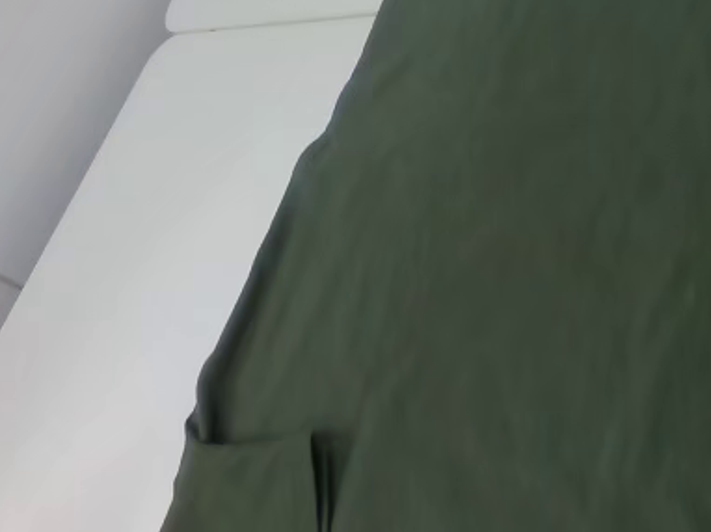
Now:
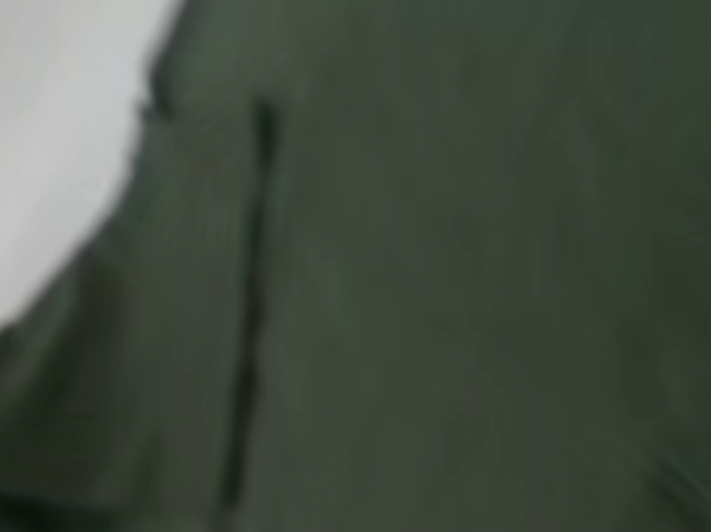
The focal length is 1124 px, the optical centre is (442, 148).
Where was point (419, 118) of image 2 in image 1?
[494, 486]
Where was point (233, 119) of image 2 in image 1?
[290, 456]
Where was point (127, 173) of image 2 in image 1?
[172, 503]
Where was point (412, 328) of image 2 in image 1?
out of view
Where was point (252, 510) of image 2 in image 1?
out of view
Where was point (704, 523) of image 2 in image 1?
out of view
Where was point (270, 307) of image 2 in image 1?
out of view
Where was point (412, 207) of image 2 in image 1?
out of view
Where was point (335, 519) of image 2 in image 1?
out of view
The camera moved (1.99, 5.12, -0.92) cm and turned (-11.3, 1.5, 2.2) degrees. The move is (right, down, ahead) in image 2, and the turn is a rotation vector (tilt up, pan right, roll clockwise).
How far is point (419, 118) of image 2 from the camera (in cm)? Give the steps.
In image 1: (494, 486)
Lens distortion: small
With the camera's turn undone = (494, 486) rotated by (11.3, -1.5, -2.2) degrees = (471, 253)
Disparity in y = 253 − 118 = 135 px
Pixels from centre = 253 − 148 = 105 px
Depth = (focal length × move down − pixels from centre × move ahead) / disparity = (1124 × 5.12 − 105 × (-0.92)) / 135 = (5754.88 − (-96.6)) / 135 = 5851.48 / 135 = 43.3 cm
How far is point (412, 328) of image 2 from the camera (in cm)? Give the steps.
In image 1: out of view, so can't triangulate
Depth by eye ≈ 40.5 cm
